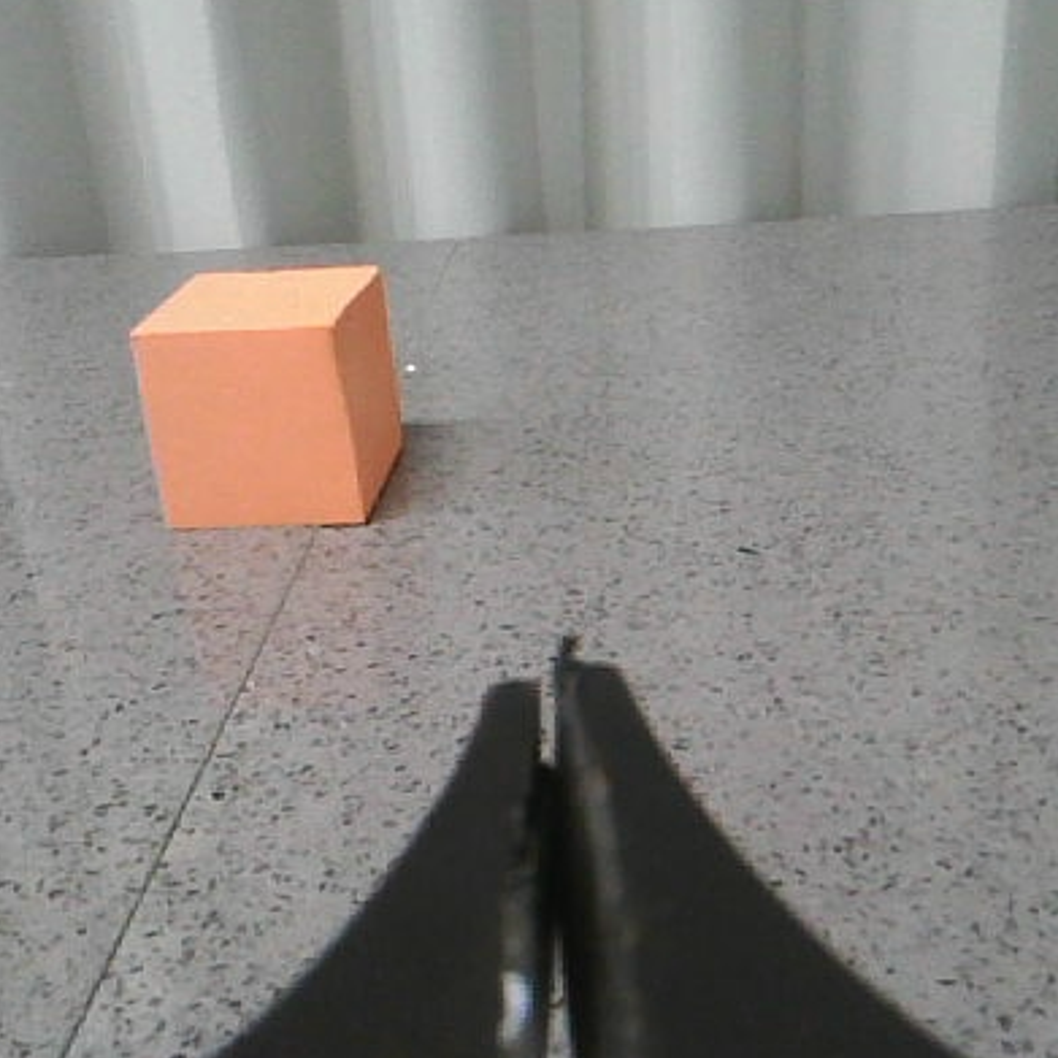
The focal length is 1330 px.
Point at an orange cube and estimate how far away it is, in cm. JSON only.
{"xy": [266, 396], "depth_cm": 38.0}
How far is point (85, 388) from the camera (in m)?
0.52
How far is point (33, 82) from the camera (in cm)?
71.5
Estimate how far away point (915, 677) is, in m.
0.30
